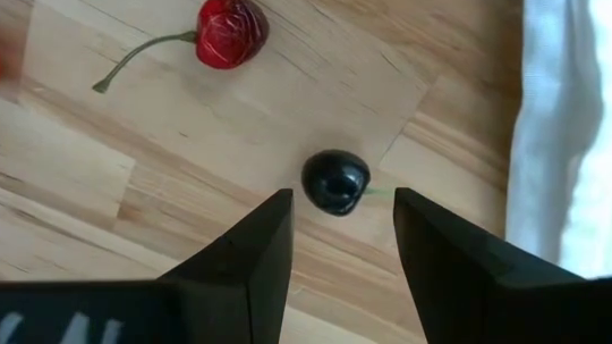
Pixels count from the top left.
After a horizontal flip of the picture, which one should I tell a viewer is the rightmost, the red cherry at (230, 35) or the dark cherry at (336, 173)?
The red cherry
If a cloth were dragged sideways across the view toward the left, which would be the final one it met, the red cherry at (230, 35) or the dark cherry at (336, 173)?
The red cherry
